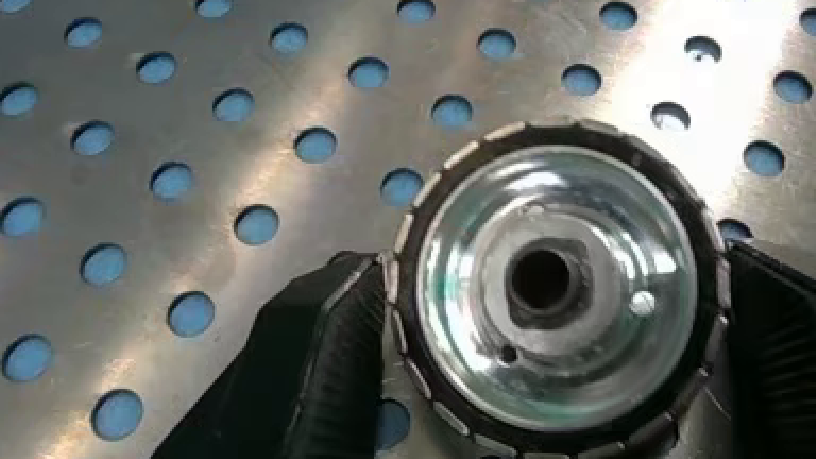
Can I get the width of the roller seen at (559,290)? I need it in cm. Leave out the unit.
4.1
